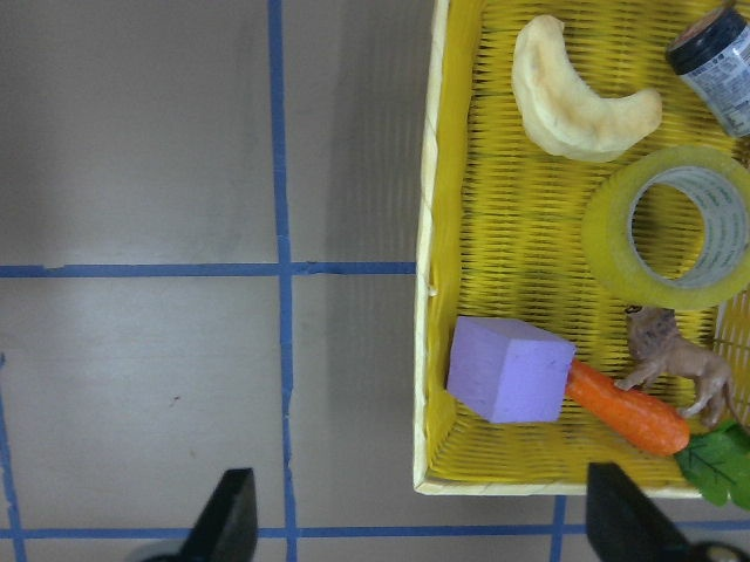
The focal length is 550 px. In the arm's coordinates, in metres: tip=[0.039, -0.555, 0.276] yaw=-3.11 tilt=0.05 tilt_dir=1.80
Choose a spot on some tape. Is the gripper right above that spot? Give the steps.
Tape: at (709, 176)
Going straight down, the gripper lands at: (389, 298)
Offset right in the image ≈ 0.218 m
Offset up in the image ≈ 0.090 m
Image right, in the arm's axes = (cos(yaw), sin(yaw)) = (cos(-3.11), sin(-3.11)) = (-1.000, -0.032)
Image up, in the arm's axes = (-sin(yaw), cos(yaw)) = (0.032, -1.000)
Move = offset right × image right + offset up × image up = 0.218 × (-1.000, -0.032) + 0.090 × (0.032, -1.000) = (-0.215, -0.097) m
New position = tip + move = (0.039, -0.555) + (-0.215, -0.097) = (-0.176, -0.652) m
Length of the move = √((-0.215)² + (-0.097)²) = 0.236 m
Lined up (within 0.02 m)? 0.236 ≥ 0.02, so no
